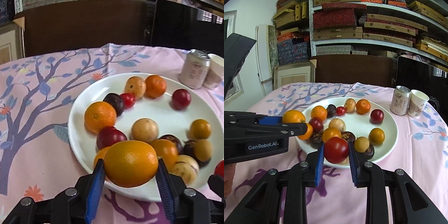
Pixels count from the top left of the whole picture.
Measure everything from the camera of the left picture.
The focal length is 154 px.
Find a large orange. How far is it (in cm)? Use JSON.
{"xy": [131, 163], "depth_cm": 10.1}
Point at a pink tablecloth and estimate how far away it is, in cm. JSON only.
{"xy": [7, 100], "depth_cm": 26.2}
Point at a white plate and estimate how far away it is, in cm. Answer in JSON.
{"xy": [215, 121], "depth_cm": 25.3}
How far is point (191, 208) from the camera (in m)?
0.066
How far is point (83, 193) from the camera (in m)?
0.079
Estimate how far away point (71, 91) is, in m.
0.304
